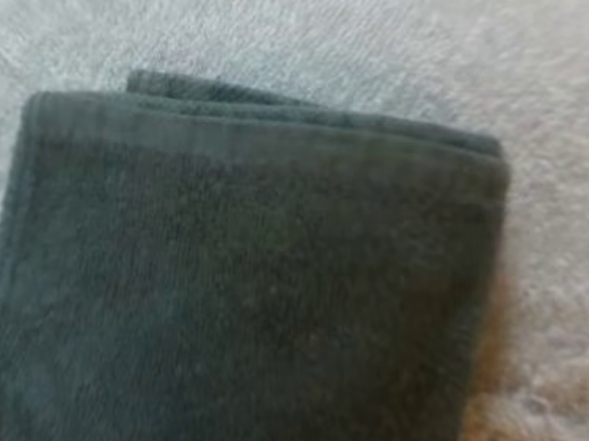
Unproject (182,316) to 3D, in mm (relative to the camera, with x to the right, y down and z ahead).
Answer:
(-31, 27, 265)

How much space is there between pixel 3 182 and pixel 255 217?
84 mm

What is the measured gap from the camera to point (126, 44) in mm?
300

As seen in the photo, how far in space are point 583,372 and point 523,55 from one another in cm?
9.9

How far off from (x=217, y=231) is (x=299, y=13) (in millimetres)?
79

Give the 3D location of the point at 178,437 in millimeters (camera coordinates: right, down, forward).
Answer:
(-32, 60, 262)

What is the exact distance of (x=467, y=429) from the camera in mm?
291

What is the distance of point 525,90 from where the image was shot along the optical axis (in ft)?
0.992

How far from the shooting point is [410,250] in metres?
0.272

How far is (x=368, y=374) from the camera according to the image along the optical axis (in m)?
0.269

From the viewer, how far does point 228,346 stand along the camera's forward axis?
0.868ft

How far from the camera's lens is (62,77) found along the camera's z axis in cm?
29.8

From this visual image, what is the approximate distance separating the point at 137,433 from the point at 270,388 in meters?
0.039

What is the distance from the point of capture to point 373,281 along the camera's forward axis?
0.270 m

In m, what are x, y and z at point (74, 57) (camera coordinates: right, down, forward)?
(-0.068, -0.051, 0.299)

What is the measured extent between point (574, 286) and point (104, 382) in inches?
5.65

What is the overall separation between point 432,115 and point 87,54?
4.28 inches

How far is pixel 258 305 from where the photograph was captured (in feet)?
0.871
